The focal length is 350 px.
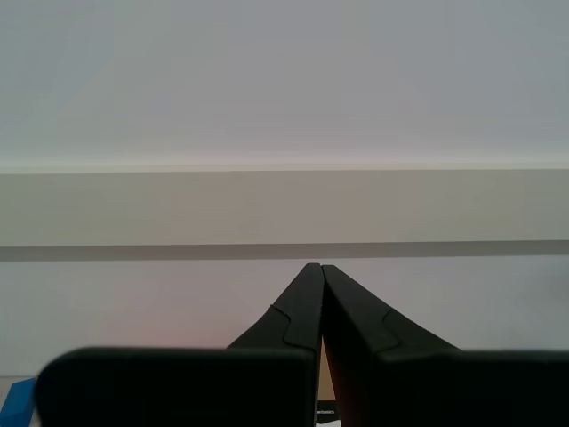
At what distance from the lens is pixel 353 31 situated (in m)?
0.204

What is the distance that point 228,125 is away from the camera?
8.65 inches

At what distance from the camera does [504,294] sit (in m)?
0.263

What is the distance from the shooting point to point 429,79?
21.4 centimetres

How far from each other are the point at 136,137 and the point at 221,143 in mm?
54

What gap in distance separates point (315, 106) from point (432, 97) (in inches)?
2.88

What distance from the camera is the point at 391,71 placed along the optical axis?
21.1 cm

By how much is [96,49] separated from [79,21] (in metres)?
0.016

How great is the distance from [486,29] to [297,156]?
13.5 centimetres

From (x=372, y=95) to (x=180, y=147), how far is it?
0.125 meters

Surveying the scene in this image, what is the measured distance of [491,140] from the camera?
22.5 cm

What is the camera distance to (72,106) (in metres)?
0.214

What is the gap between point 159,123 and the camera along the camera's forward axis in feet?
0.718

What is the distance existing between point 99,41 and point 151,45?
0.030 metres

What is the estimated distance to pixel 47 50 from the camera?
0.204m

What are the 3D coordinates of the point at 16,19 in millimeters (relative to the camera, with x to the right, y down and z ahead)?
(-154, -112, 201)

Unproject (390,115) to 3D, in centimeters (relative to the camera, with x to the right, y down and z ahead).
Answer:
(6.6, -6.1, 21.8)

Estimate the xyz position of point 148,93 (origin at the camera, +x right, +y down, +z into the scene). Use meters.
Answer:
(-0.083, -0.073, 0.213)
